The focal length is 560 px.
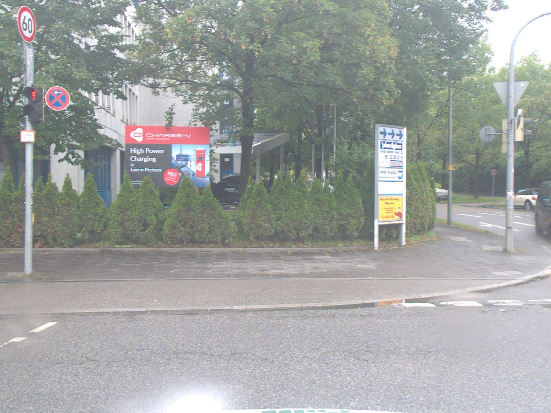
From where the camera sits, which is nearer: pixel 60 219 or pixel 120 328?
pixel 120 328

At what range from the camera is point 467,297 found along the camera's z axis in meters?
8.52

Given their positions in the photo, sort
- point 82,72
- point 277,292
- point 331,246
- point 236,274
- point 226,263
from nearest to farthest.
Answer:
1. point 277,292
2. point 236,274
3. point 226,263
4. point 82,72
5. point 331,246

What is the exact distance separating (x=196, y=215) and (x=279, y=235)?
6.85 feet

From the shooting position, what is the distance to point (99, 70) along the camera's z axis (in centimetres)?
1459

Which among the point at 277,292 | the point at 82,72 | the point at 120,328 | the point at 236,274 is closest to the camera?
the point at 120,328

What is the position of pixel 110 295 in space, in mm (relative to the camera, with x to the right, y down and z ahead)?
(-2509, 1289, 8459)

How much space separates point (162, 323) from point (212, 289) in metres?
1.94

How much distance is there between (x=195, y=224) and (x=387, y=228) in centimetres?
463

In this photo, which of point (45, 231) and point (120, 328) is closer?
point (120, 328)

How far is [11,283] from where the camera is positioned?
9.17 meters

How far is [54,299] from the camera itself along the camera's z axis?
813 centimetres

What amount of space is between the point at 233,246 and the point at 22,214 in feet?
15.1

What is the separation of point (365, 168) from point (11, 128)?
899 centimetres

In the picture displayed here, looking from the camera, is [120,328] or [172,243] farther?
[172,243]

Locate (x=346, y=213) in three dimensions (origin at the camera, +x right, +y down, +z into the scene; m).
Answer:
(1.66, 0.15, 13.03)

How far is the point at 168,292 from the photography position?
8.56 meters

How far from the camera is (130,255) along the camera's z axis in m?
11.8

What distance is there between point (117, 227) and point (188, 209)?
1.61 m

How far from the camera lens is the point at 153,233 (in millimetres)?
12409

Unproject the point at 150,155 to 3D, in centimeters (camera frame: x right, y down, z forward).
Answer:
(-300, -117, 1334)

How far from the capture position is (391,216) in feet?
44.0

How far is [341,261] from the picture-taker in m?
11.3
